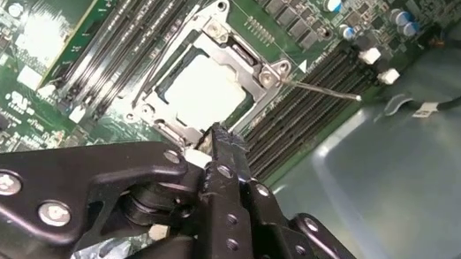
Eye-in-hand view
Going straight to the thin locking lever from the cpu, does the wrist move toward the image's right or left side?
right
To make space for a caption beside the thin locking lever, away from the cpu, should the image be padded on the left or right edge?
right
